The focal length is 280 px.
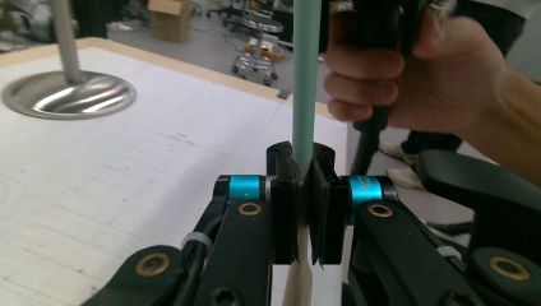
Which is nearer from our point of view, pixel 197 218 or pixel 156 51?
pixel 197 218

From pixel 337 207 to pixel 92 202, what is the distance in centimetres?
23.9

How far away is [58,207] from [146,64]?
0.355 meters

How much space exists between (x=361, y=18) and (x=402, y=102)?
0.232 ft

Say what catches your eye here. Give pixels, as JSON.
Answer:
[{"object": "pale green stick", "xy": [306, 77]}]

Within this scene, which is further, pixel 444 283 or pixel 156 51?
pixel 156 51

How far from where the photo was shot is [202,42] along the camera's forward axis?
3004 millimetres

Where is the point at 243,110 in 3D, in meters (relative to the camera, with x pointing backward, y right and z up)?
(-0.440, -0.044, 0.068)

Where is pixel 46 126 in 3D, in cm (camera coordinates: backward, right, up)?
(-30.8, -25.2, 3.0)

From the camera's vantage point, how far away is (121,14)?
10.350ft

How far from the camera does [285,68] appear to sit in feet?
9.314

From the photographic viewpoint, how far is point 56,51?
481 mm

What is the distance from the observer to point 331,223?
7.8 cm

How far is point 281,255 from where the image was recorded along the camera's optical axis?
78 millimetres

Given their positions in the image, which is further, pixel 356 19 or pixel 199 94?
pixel 199 94

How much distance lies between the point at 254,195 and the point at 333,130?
390mm

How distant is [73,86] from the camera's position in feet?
1.199

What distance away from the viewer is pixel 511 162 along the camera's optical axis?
0.210 metres
